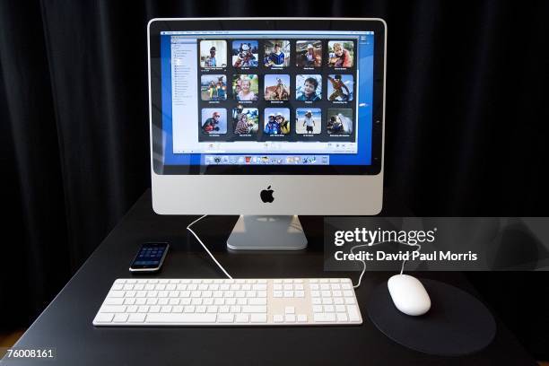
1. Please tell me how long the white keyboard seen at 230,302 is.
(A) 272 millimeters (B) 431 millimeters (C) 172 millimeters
(B)
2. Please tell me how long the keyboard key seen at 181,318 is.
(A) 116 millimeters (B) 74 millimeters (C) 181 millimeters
(A)
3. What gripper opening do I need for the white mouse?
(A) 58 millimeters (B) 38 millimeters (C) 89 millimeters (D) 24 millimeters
(A)
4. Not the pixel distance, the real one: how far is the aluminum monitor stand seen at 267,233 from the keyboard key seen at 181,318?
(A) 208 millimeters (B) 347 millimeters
(B)
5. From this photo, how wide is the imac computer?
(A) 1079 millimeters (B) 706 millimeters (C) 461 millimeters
(C)
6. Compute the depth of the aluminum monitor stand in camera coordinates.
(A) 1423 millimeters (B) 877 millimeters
(A)
